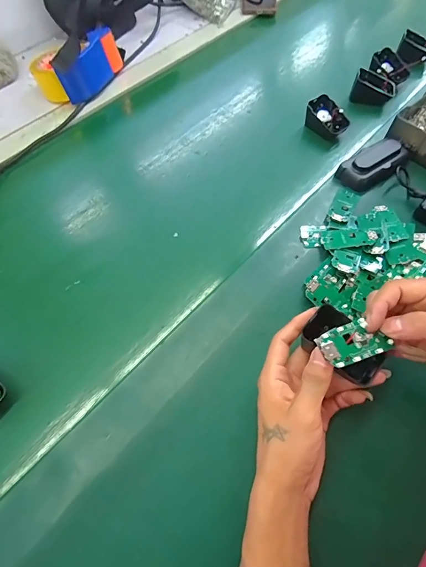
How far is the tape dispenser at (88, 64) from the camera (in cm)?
58.1
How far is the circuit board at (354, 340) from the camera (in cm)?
26.6
